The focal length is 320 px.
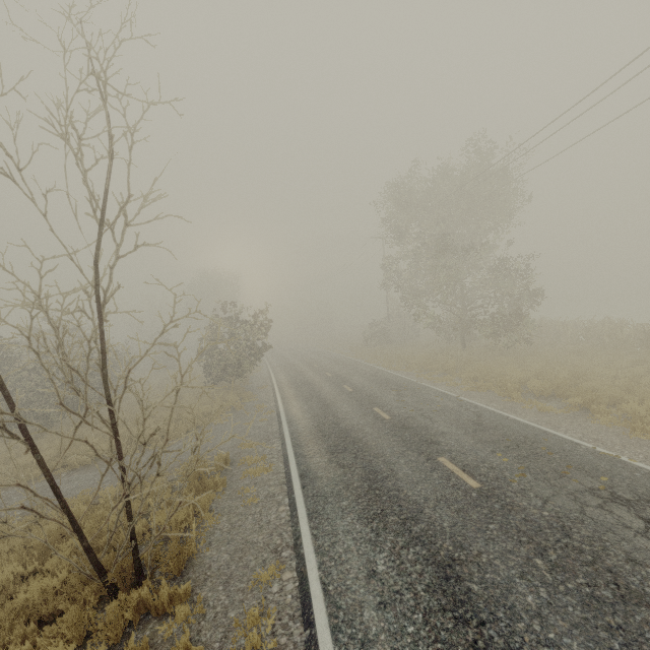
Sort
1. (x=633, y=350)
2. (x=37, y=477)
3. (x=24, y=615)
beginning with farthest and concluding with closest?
(x=633, y=350) → (x=37, y=477) → (x=24, y=615)

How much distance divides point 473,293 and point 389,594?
25.6 meters

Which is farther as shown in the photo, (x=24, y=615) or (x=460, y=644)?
(x=24, y=615)

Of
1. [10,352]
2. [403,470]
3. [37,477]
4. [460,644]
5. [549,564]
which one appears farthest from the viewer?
[10,352]

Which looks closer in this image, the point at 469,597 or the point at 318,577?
the point at 469,597

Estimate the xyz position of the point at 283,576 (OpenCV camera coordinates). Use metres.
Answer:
(-0.68, 4.17, 5.39)

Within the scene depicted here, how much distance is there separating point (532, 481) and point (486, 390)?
329 inches

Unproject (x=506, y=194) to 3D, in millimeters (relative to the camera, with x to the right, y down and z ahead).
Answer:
(11540, -8307, 20688)

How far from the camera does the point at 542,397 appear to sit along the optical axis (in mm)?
12609

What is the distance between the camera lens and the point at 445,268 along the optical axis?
2038 cm

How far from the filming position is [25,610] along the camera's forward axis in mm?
5305

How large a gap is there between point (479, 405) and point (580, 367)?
22.4 feet

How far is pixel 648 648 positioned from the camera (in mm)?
3438

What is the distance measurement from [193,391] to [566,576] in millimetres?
21303

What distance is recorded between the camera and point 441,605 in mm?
4273

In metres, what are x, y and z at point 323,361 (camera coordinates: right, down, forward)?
(-0.14, 3.23, 29.16)

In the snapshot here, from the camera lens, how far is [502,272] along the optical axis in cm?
2153

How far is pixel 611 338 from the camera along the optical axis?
18969mm

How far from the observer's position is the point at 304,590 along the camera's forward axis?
4984 millimetres

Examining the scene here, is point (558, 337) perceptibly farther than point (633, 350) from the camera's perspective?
Yes

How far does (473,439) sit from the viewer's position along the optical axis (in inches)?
357
